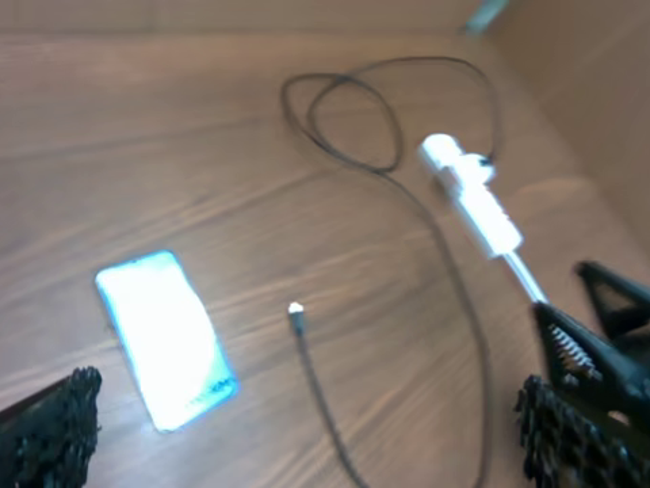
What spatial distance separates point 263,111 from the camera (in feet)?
1.944

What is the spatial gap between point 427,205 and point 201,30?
15.95 inches

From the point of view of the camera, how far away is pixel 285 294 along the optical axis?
0.485 metres

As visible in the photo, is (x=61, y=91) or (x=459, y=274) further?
(x=459, y=274)

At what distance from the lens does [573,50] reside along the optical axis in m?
0.862

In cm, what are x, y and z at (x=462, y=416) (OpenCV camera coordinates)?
(16.0, 20.1, 51.4)

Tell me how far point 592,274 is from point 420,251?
8.50 inches

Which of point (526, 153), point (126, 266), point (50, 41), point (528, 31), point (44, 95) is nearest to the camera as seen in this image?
point (126, 266)

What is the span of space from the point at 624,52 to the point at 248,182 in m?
0.737

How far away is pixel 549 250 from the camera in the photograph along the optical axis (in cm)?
72.6

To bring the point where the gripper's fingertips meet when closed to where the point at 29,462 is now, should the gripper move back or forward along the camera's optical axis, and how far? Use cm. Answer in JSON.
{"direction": "back", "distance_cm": 2.3}

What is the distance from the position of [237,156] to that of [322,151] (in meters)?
0.125

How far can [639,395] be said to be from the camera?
32.8 cm

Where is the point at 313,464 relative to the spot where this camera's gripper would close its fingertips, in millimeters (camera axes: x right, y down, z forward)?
(-8, 176, 323)

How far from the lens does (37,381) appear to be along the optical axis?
35.3cm

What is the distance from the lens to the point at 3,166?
16.45 inches

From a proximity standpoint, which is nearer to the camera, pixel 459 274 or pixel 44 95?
pixel 44 95

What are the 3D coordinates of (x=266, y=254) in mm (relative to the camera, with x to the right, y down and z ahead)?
(-67, 12, 498)

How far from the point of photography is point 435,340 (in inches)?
21.48

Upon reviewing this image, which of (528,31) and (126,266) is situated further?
(528,31)

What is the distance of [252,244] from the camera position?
0.497 metres

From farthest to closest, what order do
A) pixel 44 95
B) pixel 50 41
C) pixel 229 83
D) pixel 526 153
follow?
pixel 526 153, pixel 229 83, pixel 50 41, pixel 44 95

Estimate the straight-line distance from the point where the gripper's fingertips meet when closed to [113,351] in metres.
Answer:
0.352

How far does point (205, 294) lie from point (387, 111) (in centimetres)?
43.2

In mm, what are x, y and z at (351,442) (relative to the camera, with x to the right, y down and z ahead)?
(26, 200, 443)

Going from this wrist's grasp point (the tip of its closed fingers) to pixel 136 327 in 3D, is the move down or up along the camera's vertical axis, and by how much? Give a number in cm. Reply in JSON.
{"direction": "down", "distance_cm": 4.2}

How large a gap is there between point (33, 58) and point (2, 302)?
287mm
